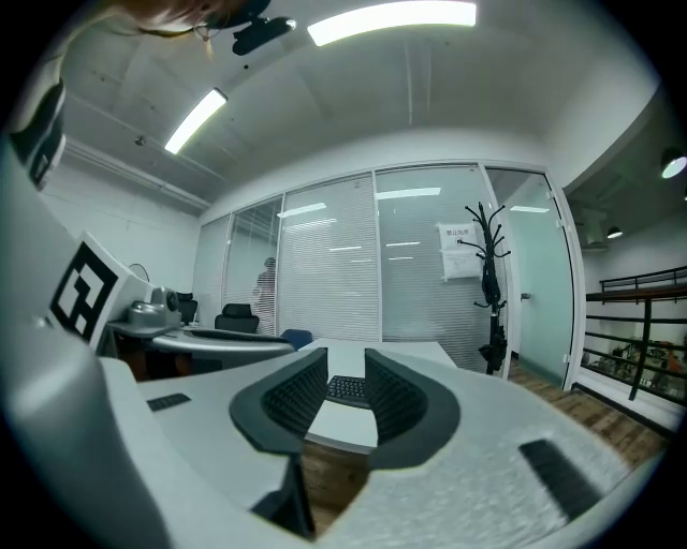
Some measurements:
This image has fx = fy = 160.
> What's the camera depth reading for the coat stand at (488, 280) in metres? Format: JSON
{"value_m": 0.84}
> depth of the surface at (351, 199)
In metres, please. Format: JSON
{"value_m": 1.54}
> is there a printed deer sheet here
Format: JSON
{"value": false}
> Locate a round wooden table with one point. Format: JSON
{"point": null}
